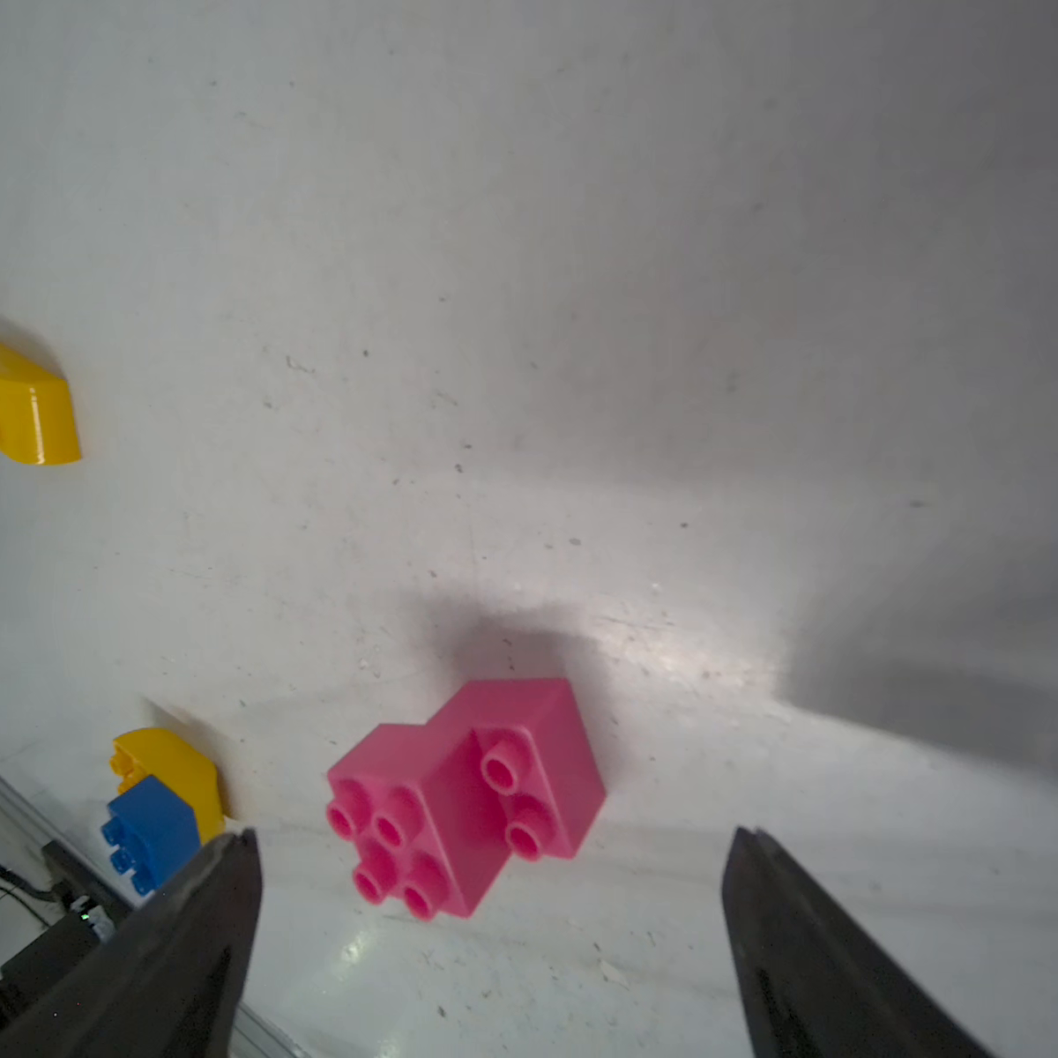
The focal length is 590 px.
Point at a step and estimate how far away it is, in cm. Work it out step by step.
Location: (465, 792)
Edge pixels: (357, 853), (589, 742)
Size in the image = sqrt((589 - 357)^2 + (853 - 742)^2) = 257 px
Real size: about 5.9 cm
Depth = focal length * real size / size in the image = 590 * 5.9 / 257 = 13.5 cm
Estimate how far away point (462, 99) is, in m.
0.10
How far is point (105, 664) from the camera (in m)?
0.30
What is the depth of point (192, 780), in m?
0.26
